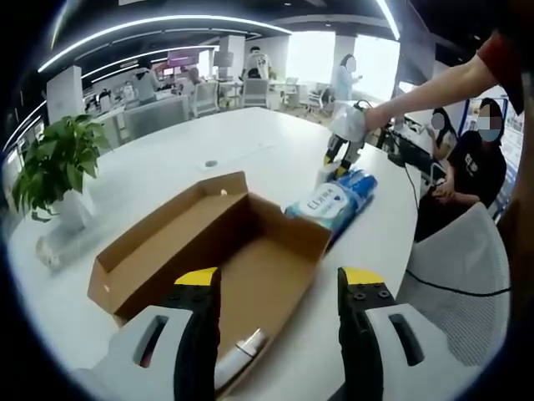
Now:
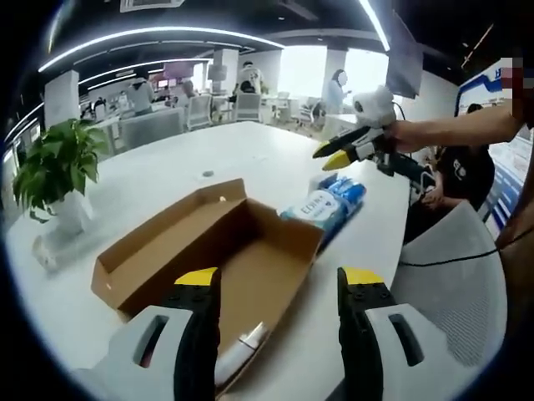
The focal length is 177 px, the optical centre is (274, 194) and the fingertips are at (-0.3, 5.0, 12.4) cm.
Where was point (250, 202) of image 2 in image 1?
[252, 197]
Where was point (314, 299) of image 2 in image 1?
[318, 301]
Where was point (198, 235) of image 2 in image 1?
[199, 231]
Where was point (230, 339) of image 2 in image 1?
[227, 345]
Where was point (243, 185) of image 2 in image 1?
[244, 179]
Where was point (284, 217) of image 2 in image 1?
[290, 214]
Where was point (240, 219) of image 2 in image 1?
[241, 215]
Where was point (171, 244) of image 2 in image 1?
[170, 241]
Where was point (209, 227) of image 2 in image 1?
[209, 224]
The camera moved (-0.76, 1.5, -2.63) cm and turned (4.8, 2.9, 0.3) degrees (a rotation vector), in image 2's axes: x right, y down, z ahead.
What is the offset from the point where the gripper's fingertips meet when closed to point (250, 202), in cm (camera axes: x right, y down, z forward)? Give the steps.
Match in image 1: (252, 197)
Lens distortion: small
Corrected for the turn = (252, 197) rotated by (-4.8, -2.9, -0.3) degrees = (243, 212)
Disparity in y = 212 − 202 = 10 px
Pixels from centre = 212 − 194 = 18 px
Depth = (focal length × move down − pixels from centre × move ahead) / disparity = (177 × 1.5 − 18 × (-2.63)) / 10 = (265.5 − (-47.34)) / 10 = 312.84 / 10 = 31.3 cm
Right of the camera = (x − centre x) × depth / focal length = (250 − 274) × 31.3 / 177 = -4.2 cm
Down from the camera = (y − centre y) × depth / focal length = (202 − 194) × 31.3 / 177 = 1.4 cm
From the fingertips = (right, down, depth) − fingertips = (-4.2, 1.4, 31.3) − (-0.3, 5.0, 12.4) = (-3.9, -3.6, 18.9) cm
Between the fingers? no
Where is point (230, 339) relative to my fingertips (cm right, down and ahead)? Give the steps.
Match in image 1: (227, 345)
Lens distortion: too large to triangulate
Depth ≈ 18.2 cm
Right of the camera ≈ -6.1 cm
Down from the camera ≈ 20.5 cm
From the fingertips = (right, down, depth) − fingertips = (-6.1, 20.5, 18.2) − (-0.3, 5.0, 12.4) = (-5.8, 15.5, 5.8) cm
Between the fingers? no
